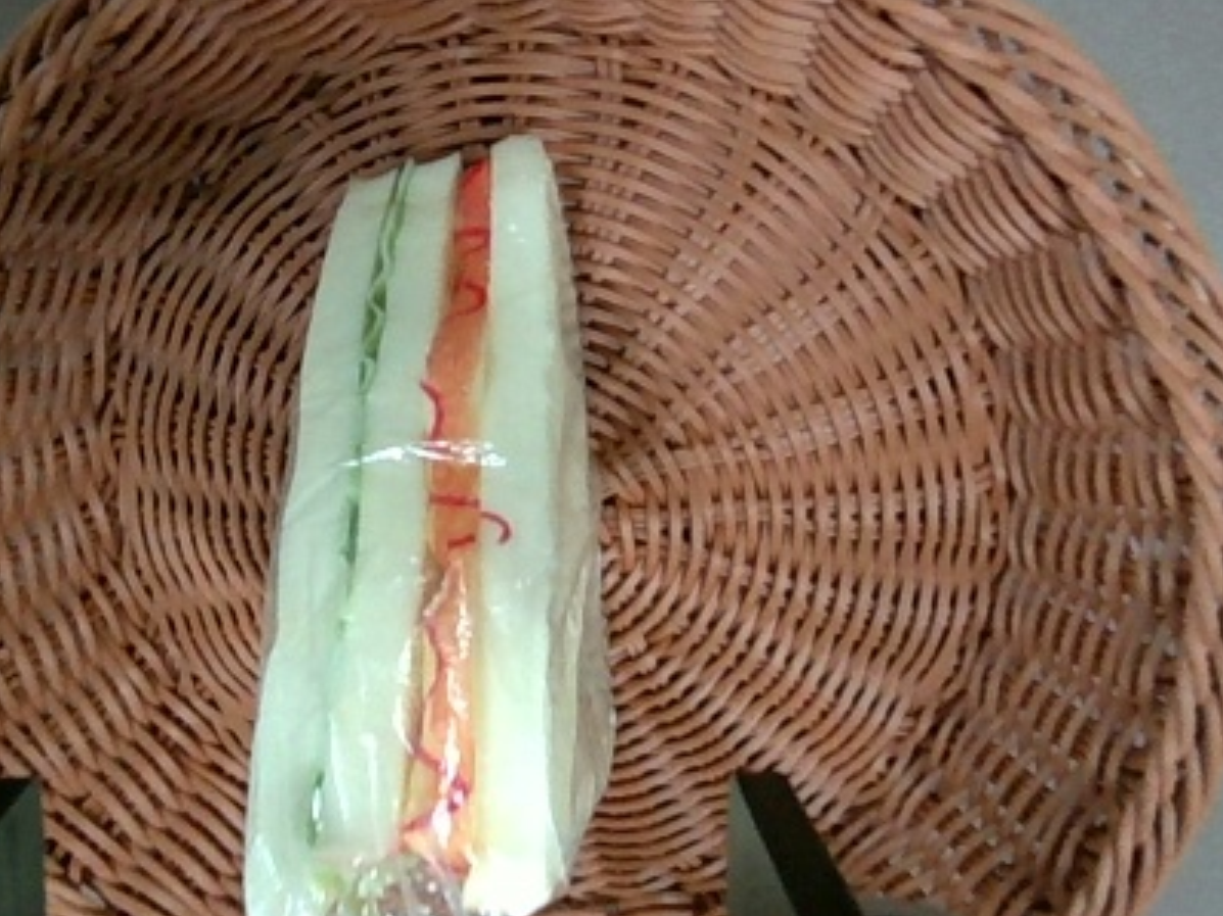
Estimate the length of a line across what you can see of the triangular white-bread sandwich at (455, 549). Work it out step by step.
Physical size ≈ 5.8 cm
Endpoints: (278, 540), (596, 557)
Size in the image = √((596 − 278)² + (557 − 540)²) = 318 px
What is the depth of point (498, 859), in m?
0.18
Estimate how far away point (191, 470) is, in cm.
29.4
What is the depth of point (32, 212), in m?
0.25
